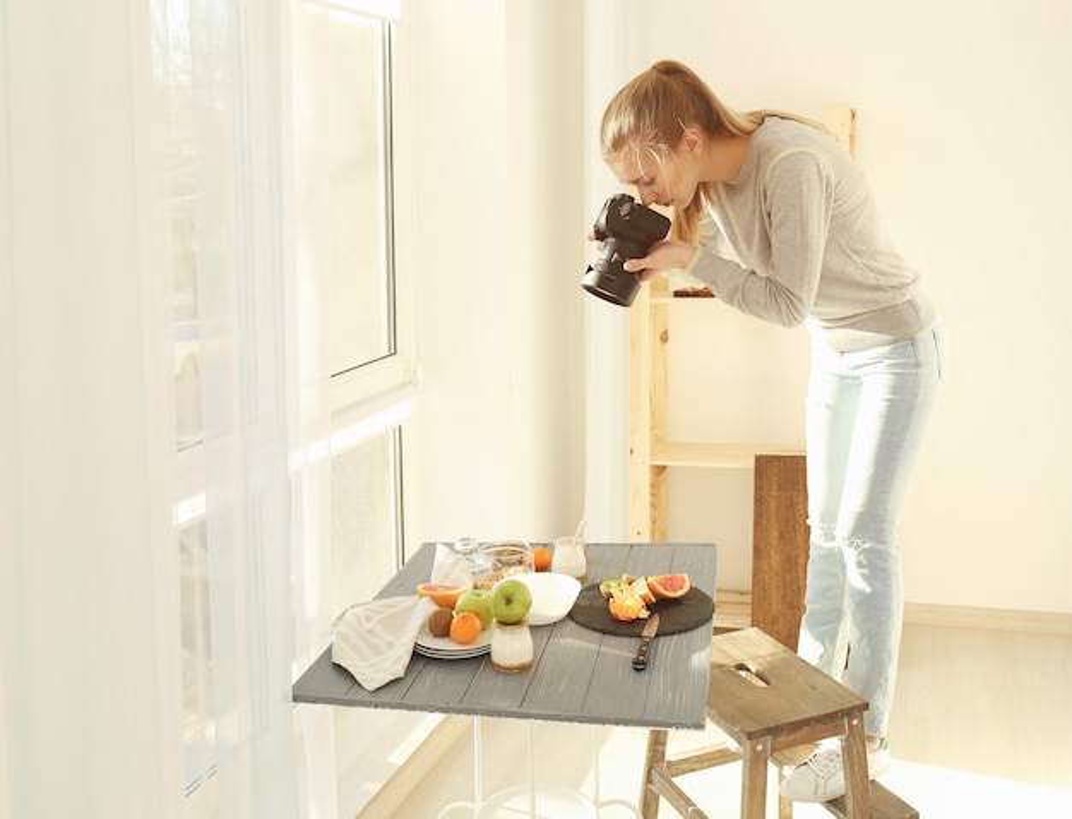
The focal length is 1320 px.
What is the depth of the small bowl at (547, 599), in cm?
194.1
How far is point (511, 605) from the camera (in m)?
1.773
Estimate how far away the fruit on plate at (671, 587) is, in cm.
196.4
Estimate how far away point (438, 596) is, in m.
1.939
